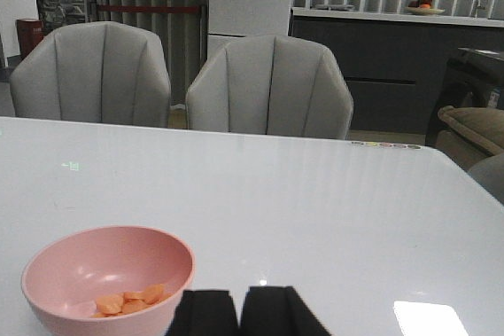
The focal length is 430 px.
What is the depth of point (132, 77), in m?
1.35
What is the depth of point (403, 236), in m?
0.55
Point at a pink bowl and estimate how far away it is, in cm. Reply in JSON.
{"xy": [92, 263], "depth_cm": 41.1}
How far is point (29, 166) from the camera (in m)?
0.70
